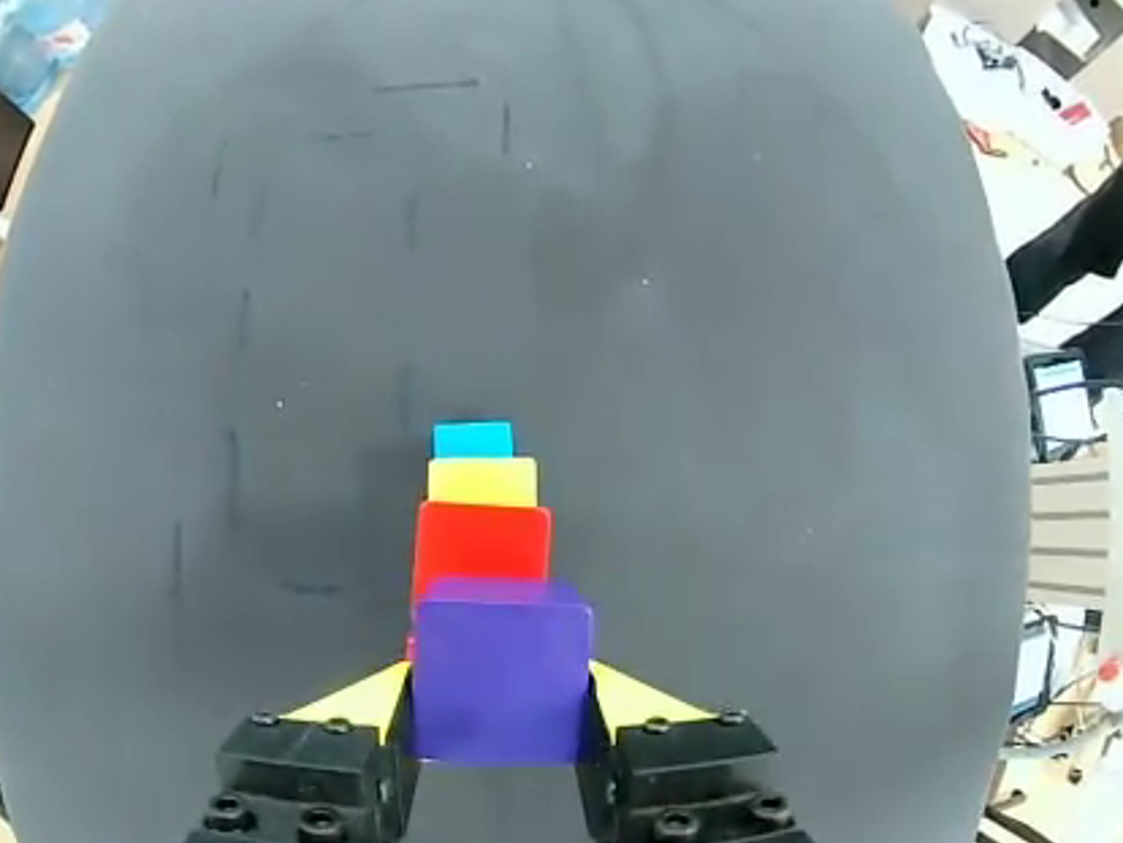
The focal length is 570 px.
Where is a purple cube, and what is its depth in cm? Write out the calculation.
Position in the image: (503, 646)
Edges: (413, 670), (587, 670)
Span in the image = 587 - 413 = 174 px
Physical span ≈ 2.9 cm
Depth = focal length × physical span / span in the image = 570 × 2.9 / 174 = 9.5 cm
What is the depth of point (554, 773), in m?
0.237
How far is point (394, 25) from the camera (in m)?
0.276
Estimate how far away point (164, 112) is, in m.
0.274
